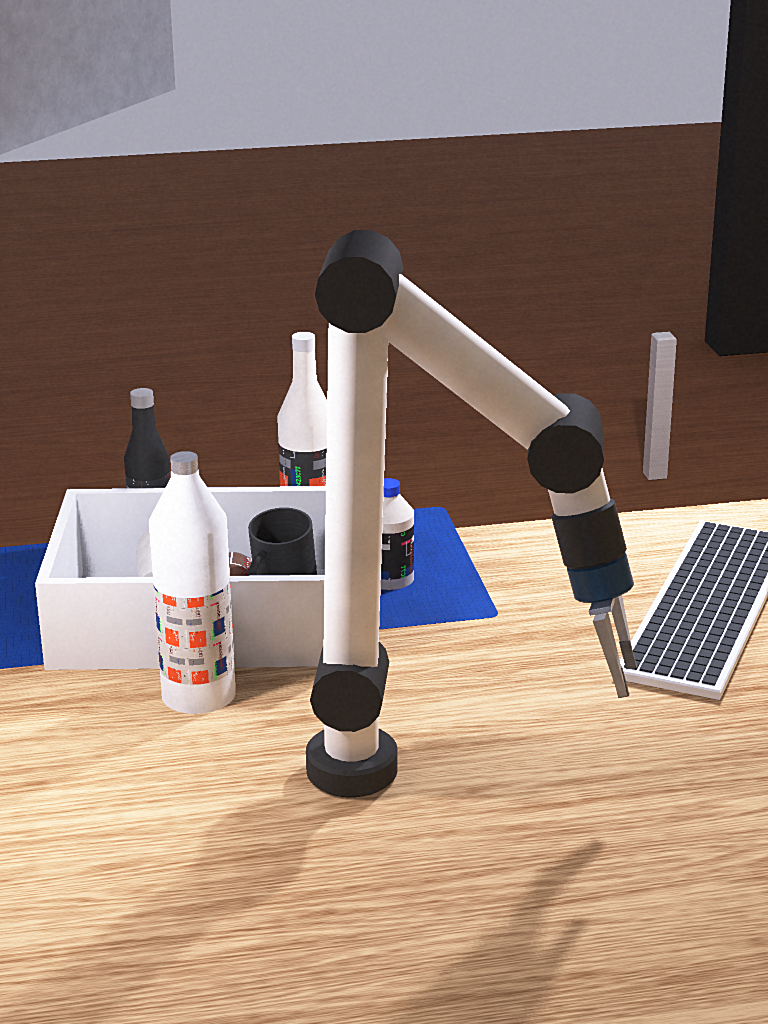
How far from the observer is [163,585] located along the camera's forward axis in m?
2.042

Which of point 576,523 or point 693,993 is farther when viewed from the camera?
point 576,523

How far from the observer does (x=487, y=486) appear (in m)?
4.049

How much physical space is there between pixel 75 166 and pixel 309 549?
4520 millimetres

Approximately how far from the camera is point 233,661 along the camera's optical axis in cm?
212.1

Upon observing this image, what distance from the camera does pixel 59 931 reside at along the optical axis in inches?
69.21

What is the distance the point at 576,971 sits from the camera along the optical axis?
1.700 meters

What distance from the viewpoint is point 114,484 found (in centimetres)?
407.3

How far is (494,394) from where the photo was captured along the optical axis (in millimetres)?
1787

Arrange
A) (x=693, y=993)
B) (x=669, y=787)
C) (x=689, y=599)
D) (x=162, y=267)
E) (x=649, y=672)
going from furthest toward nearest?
(x=162, y=267) > (x=689, y=599) > (x=649, y=672) > (x=669, y=787) > (x=693, y=993)

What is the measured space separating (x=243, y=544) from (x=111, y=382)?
2.308 m

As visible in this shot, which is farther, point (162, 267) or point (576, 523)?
point (162, 267)

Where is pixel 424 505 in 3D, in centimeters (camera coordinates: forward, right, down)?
(396.4, 8.9, -1.4)

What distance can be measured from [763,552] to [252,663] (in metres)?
0.724

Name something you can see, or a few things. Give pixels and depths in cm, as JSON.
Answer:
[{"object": "keyboard", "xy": [703, 612], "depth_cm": 227.7}, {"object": "mug", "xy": [282, 543], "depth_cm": 221.4}]

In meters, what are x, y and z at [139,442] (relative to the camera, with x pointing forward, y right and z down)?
(2.395, -0.326, -0.093)

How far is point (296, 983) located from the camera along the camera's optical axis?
168.8cm

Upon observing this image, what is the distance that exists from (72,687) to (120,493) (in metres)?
0.313
